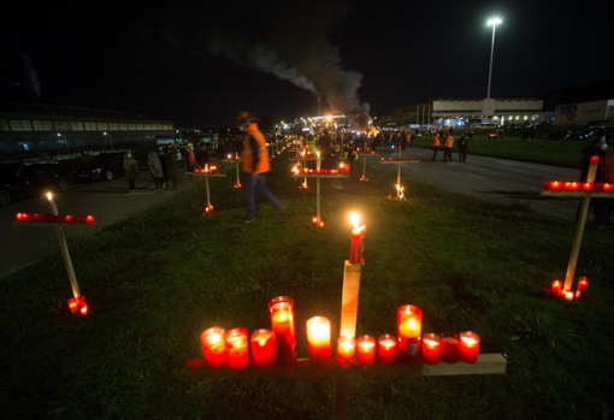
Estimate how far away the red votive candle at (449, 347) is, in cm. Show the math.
Opposite edges: (450, 335), (449, 363)
Actual size ~ 18.6 cm
Size in pixels = sqrt((450 - 449)**2 + (363 - 335)**2) = 28 px
Focal length ~ 310 px
Distance from the camera = focal length * actual size / size in pixels = 310 * 18.6 / 28 = 205.9 cm
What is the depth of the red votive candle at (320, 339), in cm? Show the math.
Opposite edges: (318, 315), (320, 369)
Actual size ~ 33.9 cm
Size in pixels = sqrt((320 - 318)**2 + (369 - 315)**2) = 54 px
Distance from the camera = focal length * actual size / size in pixels = 310 * 33.9 / 54 = 194.6 cm
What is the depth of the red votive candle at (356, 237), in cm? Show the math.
Opposite edges: (357, 211), (356, 263)
Actual size ~ 31.7 cm
Size in pixels = sqrt((357 - 356)**2 + (263 - 211)**2) = 52 px
Distance from the camera = focal length * actual size / size in pixels = 310 * 31.7 / 52 = 189.0 cm
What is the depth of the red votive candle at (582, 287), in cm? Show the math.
Opposite edges: (584, 276), (579, 298)
Actual size ~ 30.1 cm
Size in pixels = sqrt((584 - 579)**2 + (298 - 276)**2) = 23 px
Distance from the camera = focal length * actual size / size in pixels = 310 * 30.1 / 23 = 405.7 cm
